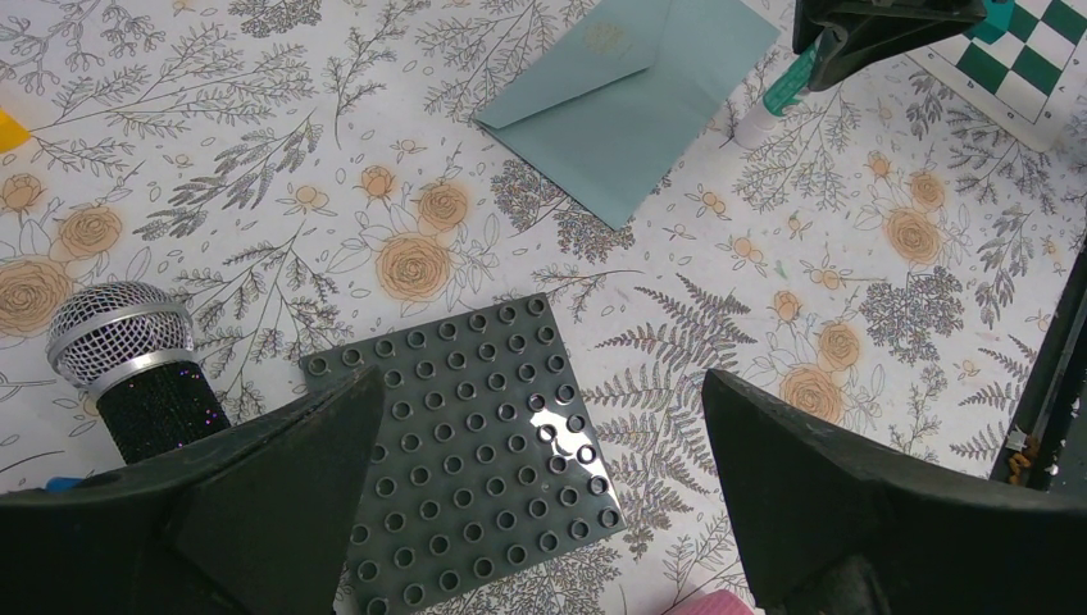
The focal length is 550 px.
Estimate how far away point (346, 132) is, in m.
0.317
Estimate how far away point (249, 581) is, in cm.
8.5
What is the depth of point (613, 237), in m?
0.327
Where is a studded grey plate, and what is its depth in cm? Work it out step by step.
Pixel: (489, 496)
Endpoints: (427, 325), (495, 578)
Size in the image = √((495 − 427)² + (578 − 325)²) = 262 px
True size ≈ 12.5 cm
Depth = focal length × true size / size in the image = 550 × 12.5 / 262 = 26.2 cm
